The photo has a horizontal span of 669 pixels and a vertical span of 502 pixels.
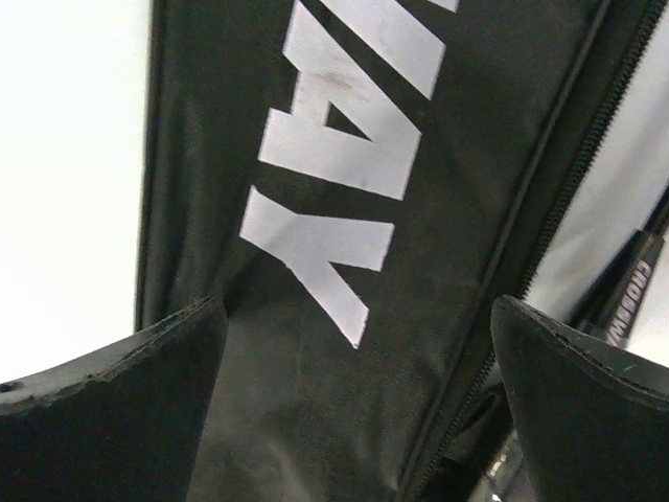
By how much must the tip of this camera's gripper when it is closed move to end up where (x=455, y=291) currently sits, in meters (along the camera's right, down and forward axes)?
(0.034, -0.004, 0.003)

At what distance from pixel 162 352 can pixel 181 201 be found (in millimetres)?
64

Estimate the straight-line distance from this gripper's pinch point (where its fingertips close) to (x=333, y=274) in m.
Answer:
0.015

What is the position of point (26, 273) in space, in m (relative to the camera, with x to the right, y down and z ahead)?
(-0.107, 0.008, 0.161)

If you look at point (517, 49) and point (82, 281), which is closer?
point (517, 49)

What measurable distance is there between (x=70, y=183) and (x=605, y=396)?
16.3 centimetres

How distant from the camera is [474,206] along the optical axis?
14.5cm

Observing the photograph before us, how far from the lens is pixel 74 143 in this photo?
150mm

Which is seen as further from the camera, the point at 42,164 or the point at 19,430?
the point at 42,164

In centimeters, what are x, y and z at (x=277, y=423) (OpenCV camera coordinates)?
(-2.2, 6.6, 17.3)

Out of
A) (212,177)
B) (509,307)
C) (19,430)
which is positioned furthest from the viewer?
(212,177)

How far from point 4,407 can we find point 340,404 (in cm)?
11.9

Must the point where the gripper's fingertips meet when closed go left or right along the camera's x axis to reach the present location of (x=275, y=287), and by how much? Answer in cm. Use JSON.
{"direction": "left", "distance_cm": 2.8}

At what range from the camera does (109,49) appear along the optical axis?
143 millimetres

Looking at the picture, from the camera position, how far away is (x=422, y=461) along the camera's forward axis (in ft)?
0.547

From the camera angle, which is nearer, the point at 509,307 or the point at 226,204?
the point at 509,307

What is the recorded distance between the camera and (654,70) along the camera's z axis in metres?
0.137

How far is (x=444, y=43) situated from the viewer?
13.6cm

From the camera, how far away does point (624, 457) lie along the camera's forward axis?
7.2cm

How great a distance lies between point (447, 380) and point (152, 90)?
138 mm

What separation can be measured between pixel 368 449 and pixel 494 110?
12.9 centimetres

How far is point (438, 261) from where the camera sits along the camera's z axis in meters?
0.152

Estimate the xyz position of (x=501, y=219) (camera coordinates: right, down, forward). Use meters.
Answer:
(0.055, -0.010, 0.144)

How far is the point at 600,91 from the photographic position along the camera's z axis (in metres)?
0.134

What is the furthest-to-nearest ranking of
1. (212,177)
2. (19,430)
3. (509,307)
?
1. (212,177)
2. (509,307)
3. (19,430)

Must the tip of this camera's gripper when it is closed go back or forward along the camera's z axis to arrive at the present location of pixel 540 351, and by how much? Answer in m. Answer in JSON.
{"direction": "back", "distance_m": 0.044}

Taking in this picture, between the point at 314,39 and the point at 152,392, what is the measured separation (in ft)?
0.356
